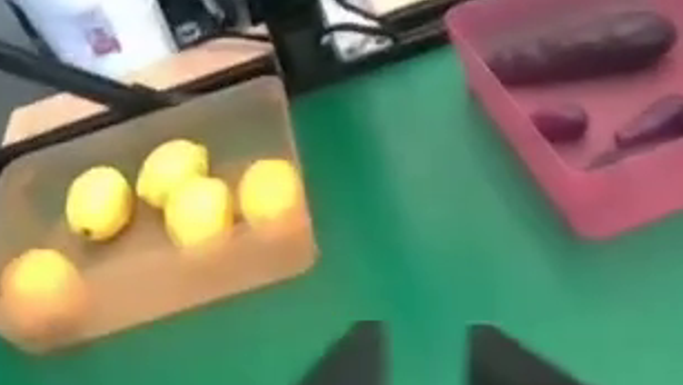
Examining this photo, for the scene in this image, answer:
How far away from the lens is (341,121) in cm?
66.5

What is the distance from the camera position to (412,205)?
21.80 inches

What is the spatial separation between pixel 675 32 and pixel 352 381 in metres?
0.581

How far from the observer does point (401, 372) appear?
0.443 m

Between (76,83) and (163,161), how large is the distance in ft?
0.429

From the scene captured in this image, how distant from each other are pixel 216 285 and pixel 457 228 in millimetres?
179

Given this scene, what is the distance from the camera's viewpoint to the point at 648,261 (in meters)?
0.455

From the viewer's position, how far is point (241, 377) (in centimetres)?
47.4

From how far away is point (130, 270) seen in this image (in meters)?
0.493

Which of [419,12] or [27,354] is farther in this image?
[419,12]

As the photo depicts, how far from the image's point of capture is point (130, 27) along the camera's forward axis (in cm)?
238.8

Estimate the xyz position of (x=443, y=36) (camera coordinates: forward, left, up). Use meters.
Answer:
(0.713, -0.100, 0.152)

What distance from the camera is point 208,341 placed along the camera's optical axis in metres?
0.506

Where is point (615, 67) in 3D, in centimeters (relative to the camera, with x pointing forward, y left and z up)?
(59.2, -22.5, 10.2)

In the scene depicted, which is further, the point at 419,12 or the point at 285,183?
the point at 419,12

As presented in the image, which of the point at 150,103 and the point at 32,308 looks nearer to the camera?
the point at 32,308

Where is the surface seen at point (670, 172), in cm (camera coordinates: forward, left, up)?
(43.9, -20.2, 1.2)

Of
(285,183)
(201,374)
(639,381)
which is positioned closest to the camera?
(639,381)

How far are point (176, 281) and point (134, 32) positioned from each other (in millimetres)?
2062

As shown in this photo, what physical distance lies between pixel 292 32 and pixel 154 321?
0.300m

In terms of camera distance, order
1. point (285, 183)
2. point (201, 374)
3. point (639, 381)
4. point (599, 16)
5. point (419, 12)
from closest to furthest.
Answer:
point (639, 381) → point (201, 374) → point (285, 183) → point (599, 16) → point (419, 12)

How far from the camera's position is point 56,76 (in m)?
0.653

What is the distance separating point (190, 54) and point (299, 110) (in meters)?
0.171
